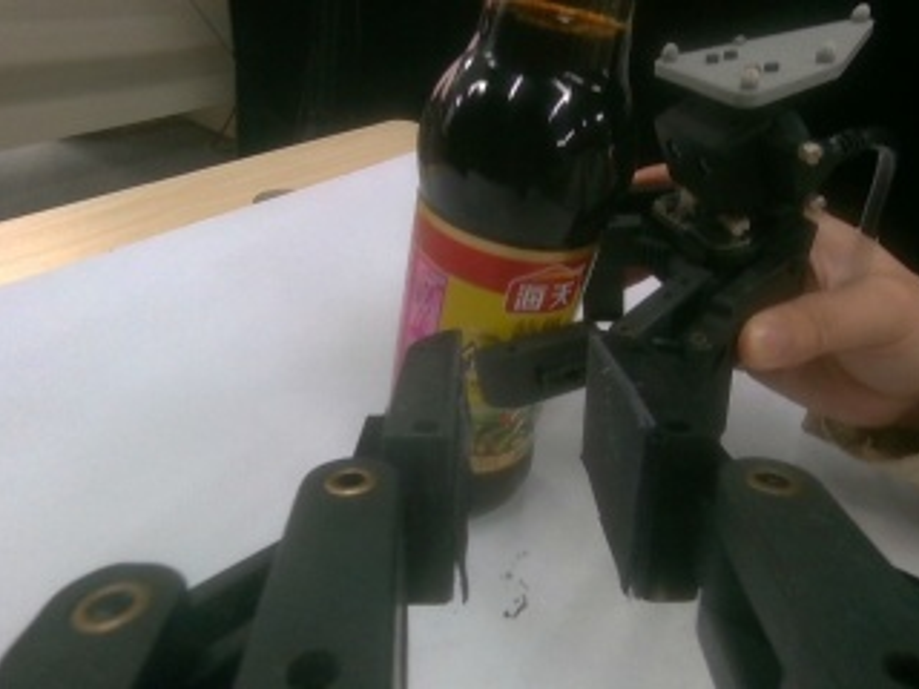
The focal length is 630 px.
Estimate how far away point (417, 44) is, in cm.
112.5
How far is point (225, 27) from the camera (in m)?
1.623
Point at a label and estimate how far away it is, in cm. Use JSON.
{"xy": [492, 291], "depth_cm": 18.5}
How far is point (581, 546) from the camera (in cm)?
26.1
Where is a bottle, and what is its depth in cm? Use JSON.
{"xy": [526, 153], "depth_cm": 16.2}
